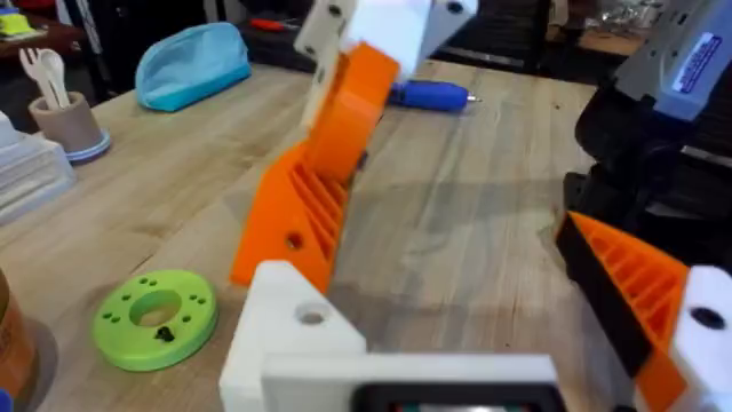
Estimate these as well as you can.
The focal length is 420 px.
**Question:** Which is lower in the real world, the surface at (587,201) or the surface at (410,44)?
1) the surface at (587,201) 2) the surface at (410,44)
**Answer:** 1

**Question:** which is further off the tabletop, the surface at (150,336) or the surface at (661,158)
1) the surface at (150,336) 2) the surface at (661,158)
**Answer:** 2

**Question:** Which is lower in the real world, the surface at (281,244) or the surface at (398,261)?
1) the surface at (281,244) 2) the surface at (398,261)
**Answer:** 2

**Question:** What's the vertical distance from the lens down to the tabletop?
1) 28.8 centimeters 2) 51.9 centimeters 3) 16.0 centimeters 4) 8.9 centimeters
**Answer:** 1

